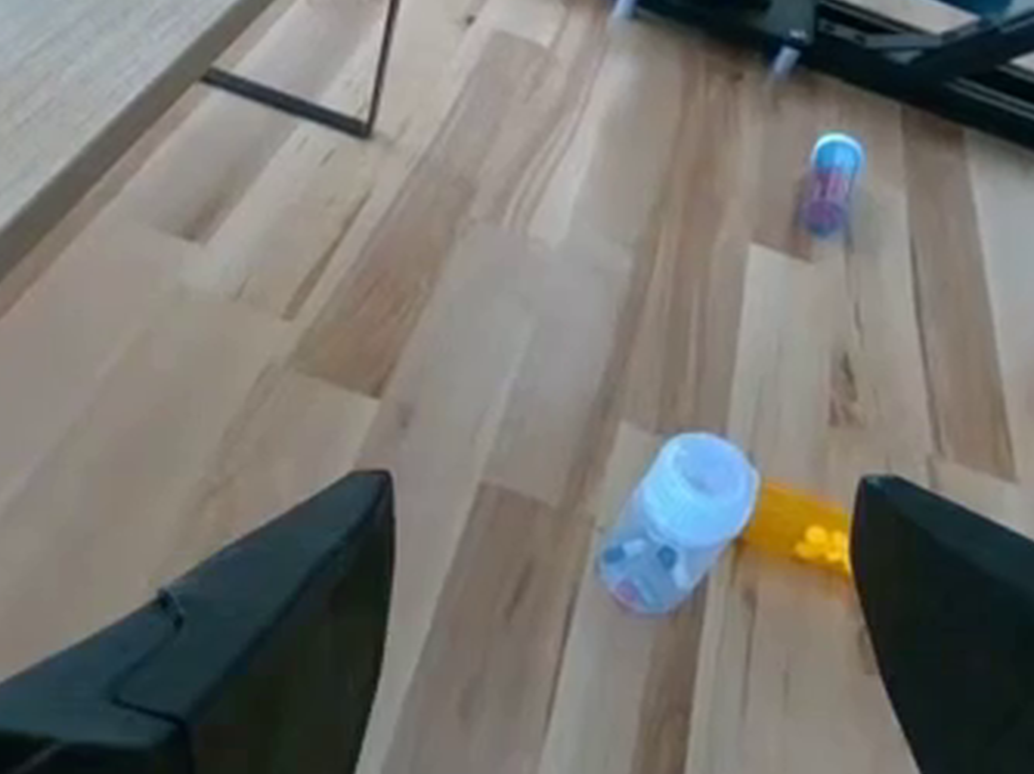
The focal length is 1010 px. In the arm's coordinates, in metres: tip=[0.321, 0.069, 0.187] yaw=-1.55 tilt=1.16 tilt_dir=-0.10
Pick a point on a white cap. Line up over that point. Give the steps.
White cap: at (701, 484)
Spot straight below the gripper: below the picture
Gap right in the picture ≈ 0.074 m
Gap up in the picture ≈ 0.126 m
Picture right, in the arm's axes = (cos(yaw), sin(yaw)) = (cos(-1.55), sin(-1.55)) = (0.021, -1.000)
Picture up, in the arm's axes = (-sin(yaw), cos(yaw)) = (1.000, 0.021)
Move = gap right * picture right + gap up * picture up = 0.074 * (0.021, -1.000) + 0.126 * (1.000, 0.021) = (0.128, -0.071) m
Target = tip + move = (0.321, 0.069) + (0.128, -0.071) = (0.449, -0.002) m
Length of the move = sqrt(0.128^2 + (-0.071)^2) = 0.146 m
Already lined up (within 0.02 m)? 0.146 >= 0.02, so no
